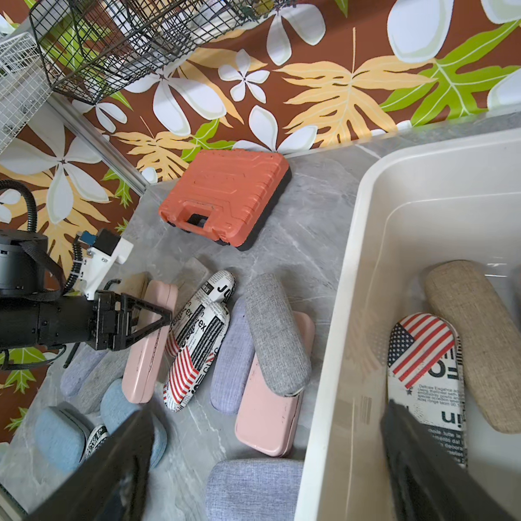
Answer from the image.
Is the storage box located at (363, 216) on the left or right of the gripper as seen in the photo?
Pretty sure it's right.
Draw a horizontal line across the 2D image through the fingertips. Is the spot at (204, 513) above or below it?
The spot at (204, 513) appears below the fingertips in the 2D image.
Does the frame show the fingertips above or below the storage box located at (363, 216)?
In the frame, the fingertips are below the storage box located at (363, 216).
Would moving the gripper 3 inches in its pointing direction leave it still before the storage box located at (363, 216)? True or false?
true
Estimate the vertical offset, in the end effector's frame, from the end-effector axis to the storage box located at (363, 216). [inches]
That's 0.3 inches up, gripper frame.
